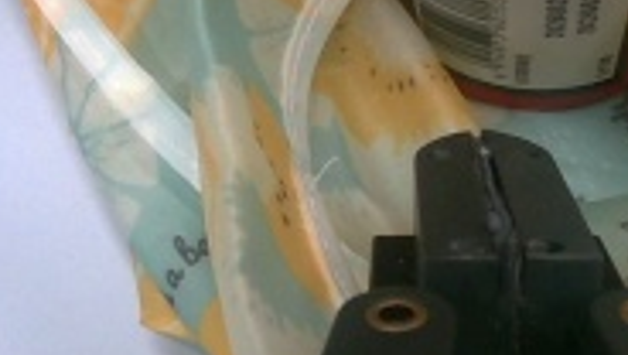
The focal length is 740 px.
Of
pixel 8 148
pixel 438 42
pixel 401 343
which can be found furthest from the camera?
pixel 8 148

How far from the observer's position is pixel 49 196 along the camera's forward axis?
168 mm

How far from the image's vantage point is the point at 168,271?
135mm

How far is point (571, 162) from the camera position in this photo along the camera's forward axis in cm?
13.7

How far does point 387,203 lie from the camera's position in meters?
0.108

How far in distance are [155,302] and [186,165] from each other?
2.9cm

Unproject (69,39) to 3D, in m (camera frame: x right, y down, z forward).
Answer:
(-0.049, -0.028, 0.157)

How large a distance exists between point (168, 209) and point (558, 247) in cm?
8.1

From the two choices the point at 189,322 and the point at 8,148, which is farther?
the point at 8,148

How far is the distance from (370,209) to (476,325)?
35 millimetres

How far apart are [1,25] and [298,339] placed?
13.5 cm

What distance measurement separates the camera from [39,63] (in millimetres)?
182

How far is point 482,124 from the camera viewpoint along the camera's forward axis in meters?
0.143

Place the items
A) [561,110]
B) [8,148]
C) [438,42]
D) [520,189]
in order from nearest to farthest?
[520,189] < [438,42] < [561,110] < [8,148]

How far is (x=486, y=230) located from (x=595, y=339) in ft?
0.061

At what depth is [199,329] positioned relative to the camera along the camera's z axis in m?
0.116

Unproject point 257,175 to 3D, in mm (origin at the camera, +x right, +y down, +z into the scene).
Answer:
(-6, 0, 93)

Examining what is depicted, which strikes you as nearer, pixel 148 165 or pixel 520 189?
pixel 520 189

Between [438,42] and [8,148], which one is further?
[8,148]

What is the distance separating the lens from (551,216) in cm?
8.1

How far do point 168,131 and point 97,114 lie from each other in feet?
0.058

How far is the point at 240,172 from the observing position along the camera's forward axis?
9.1 cm

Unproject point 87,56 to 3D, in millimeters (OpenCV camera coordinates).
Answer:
(-44, -24, 154)
